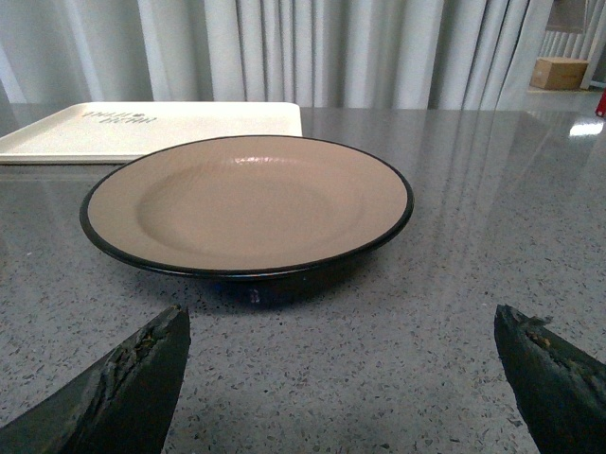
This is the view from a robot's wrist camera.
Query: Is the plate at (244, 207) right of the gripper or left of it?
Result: left
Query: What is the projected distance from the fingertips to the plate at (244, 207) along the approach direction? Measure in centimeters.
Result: 18.9 cm
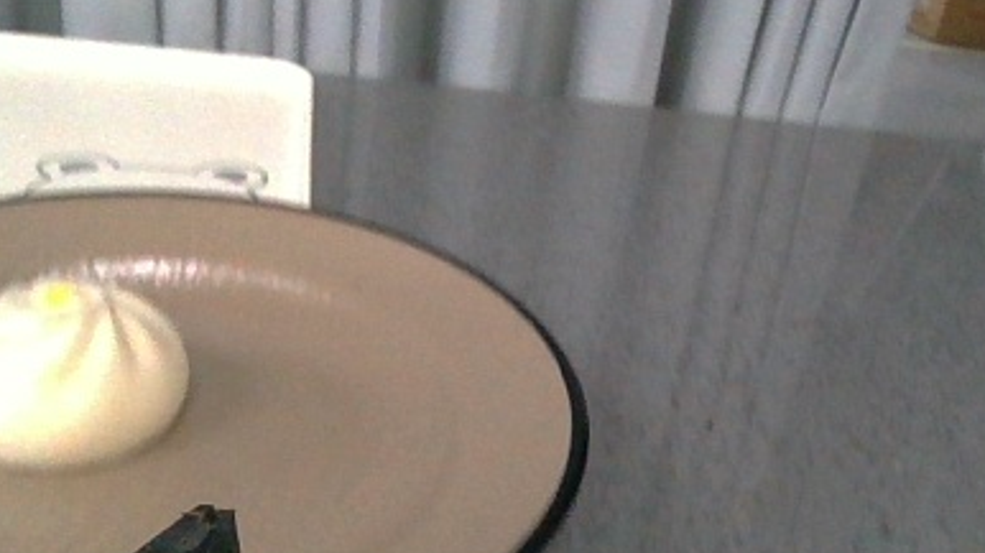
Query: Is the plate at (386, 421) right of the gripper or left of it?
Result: left
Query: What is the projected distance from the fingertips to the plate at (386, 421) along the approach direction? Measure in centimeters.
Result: 15.4 cm
